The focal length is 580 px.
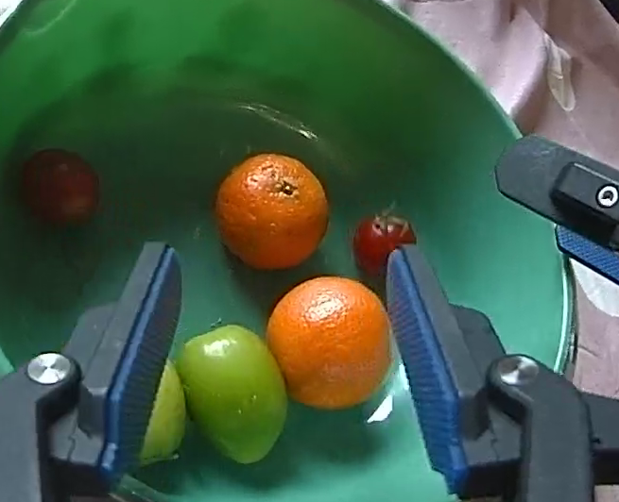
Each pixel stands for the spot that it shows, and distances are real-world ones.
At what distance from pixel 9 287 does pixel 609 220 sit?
17.5 cm

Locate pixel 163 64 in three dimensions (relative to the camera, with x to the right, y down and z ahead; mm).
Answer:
(-62, -77, 229)

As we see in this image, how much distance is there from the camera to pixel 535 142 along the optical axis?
0.149m

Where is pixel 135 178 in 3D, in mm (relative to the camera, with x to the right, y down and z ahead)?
(-69, -27, 222)

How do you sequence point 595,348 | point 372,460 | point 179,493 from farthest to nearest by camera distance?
point 595,348 → point 372,460 → point 179,493

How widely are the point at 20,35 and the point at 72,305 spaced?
9.1 centimetres

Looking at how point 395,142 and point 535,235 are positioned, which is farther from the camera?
point 395,142

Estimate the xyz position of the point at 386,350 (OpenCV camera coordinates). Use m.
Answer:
(0.026, 0.035, 0.199)

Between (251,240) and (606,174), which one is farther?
(251,240)

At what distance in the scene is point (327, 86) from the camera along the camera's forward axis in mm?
254

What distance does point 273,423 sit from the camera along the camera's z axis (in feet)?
0.600

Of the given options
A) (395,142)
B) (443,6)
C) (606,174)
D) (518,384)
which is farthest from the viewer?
(443,6)

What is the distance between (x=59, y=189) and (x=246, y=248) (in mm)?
70

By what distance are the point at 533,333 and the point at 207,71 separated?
0.563 feet

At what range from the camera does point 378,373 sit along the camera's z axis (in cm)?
19.9

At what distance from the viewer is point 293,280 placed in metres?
0.235

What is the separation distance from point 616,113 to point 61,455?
0.557 m

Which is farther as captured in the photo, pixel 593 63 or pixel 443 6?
pixel 593 63

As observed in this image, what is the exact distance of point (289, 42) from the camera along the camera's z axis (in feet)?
0.784

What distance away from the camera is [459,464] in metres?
0.076

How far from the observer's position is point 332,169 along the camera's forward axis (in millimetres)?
265

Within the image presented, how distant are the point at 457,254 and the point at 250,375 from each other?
0.349 ft

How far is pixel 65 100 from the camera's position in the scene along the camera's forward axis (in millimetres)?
199
